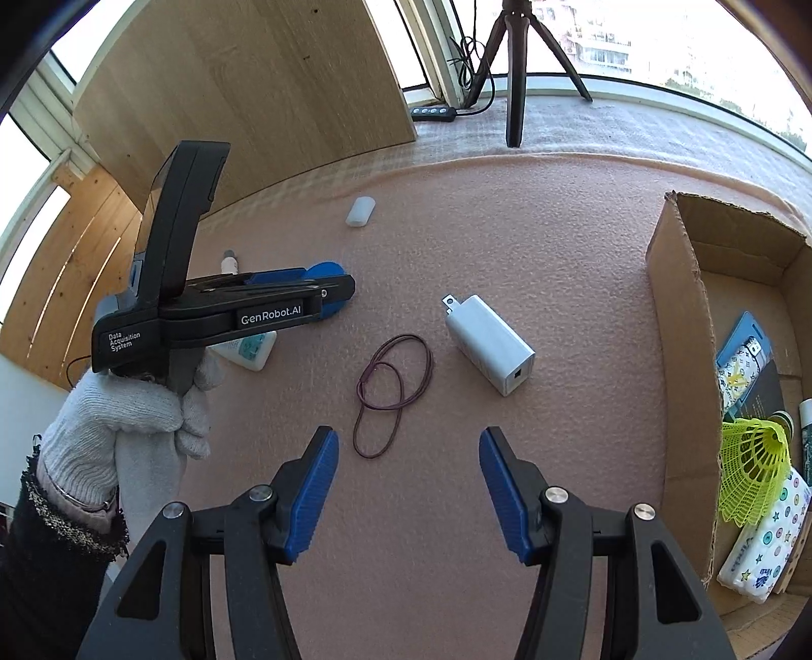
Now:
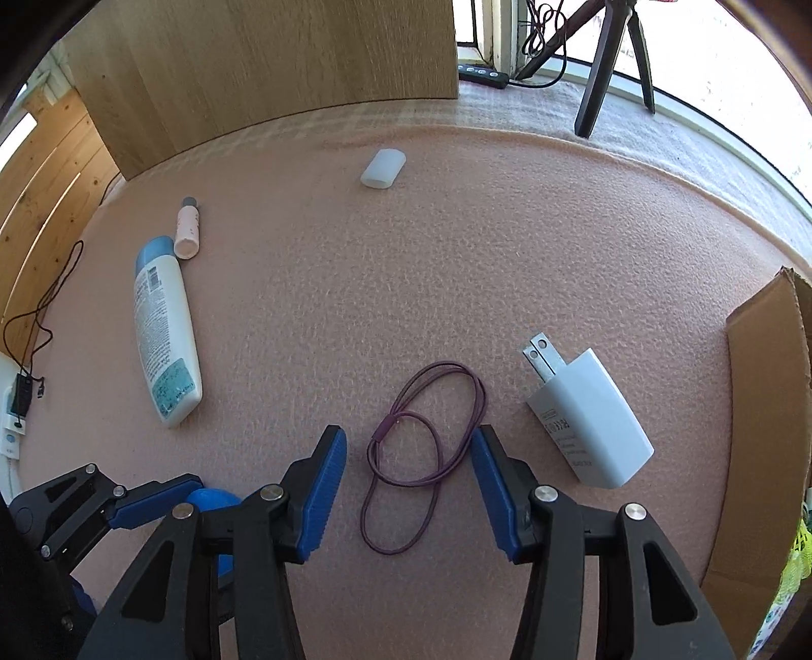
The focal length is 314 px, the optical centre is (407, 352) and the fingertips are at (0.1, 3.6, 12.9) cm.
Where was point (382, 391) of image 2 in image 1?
[365, 353]
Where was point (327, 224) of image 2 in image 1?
[326, 257]
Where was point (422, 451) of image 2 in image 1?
[390, 385]
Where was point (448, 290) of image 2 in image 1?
[404, 284]
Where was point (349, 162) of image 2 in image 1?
[339, 210]
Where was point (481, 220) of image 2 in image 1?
[426, 234]
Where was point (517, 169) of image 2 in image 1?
[454, 190]
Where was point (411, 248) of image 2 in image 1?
[381, 262]
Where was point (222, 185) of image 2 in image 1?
[251, 238]
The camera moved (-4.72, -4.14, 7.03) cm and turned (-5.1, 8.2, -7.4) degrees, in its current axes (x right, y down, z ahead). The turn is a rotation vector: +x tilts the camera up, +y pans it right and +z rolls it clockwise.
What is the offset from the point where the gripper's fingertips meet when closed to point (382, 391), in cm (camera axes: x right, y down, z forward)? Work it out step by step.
In image 1: (365, 353)
Lens distortion: small
With the camera's turn undone = (365, 353) rotated by (5.1, -8.2, 7.4) degrees = (320, 316)
Disparity in y = 316 − 391 = -75 px
Pixels from centre = 316 − 352 = -36 px
Depth = (focal length × move down − pixels from centre × move ahead) / disparity = (314 × (-4.14) − (-36) × 7.03) / (-75) = (-1299.96 − (-253.08)) / (-75) = -1046.88 / (-75) = 14.0 cm
Right of the camera = (x − centre x) × depth / focal length = (382 − 407) × 14.0 / 314 = -1.1 cm
Down from the camera = (y − centre y) × depth / focal length = (391 − 352) × 14.0 / 314 = 1.7 cm
Offset = (right, down, depth) − fingertips = (-1.1, 1.7, 14.0) − (0.1, 3.6, 12.9) = (-1.2, -1.9, 1.1) cm
Would closing now pinch that exact spot? no
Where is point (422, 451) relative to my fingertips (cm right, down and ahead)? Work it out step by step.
In image 1: (390, 385)
Lens distortion: small
With the camera's turn undone = (390, 385) rotated by (5.1, -8.2, 7.4) degrees = (342, 352)
Disparity in y = 352 − 451 = -99 px
Pixels from centre = 352 − 352 = 0 px
Depth = (focal length × move down − pixels from centre × move ahead) / disparity = (314 × (-4.14) − 0 × 7.03) / (-99) = (-1299.96 − 0) / (-99) = -1299.96 / (-99) = 13.1 cm
Right of the camera ≈ 0.6 cm
Down from the camera ≈ 4.3 cm
Offset = (right, down, depth) − fingertips = (0.6, 4.3, 13.1) − (0.1, 3.6, 12.9) = (0.5, 0.7, 0.2) cm
Would closing now pinch that exact spot? yes
